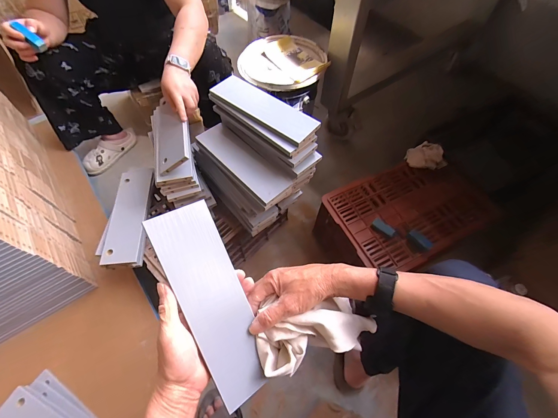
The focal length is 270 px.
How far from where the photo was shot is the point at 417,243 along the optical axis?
699mm

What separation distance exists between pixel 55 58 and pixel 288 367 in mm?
1060

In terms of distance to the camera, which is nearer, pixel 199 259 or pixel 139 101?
pixel 199 259

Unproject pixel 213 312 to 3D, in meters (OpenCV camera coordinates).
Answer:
(-0.087, 0.137, 0.354)

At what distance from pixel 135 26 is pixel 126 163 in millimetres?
508

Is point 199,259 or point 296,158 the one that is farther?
point 296,158

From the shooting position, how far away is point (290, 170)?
1.960 feet

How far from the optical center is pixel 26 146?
2.674 ft

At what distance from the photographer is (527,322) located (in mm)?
292

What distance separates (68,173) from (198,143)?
1.969 feet

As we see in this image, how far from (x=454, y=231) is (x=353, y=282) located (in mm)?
559

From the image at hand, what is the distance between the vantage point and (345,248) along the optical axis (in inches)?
30.43

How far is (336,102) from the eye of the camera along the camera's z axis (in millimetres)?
1017

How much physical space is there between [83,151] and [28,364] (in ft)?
2.529

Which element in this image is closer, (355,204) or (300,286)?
(300,286)

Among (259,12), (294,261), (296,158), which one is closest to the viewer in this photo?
(296,158)

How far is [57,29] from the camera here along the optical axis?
775mm

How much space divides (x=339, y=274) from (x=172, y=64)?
62.5 cm

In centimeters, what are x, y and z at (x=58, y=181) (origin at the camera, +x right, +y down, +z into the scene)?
(-75.5, -9.5, 91.5)

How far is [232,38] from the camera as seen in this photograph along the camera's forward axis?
164.3 cm

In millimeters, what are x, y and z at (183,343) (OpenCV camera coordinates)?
(-115, 162, 322)

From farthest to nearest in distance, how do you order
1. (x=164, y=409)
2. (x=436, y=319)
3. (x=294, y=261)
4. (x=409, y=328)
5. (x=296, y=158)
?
(x=294, y=261), (x=296, y=158), (x=409, y=328), (x=436, y=319), (x=164, y=409)

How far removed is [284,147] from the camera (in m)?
0.568
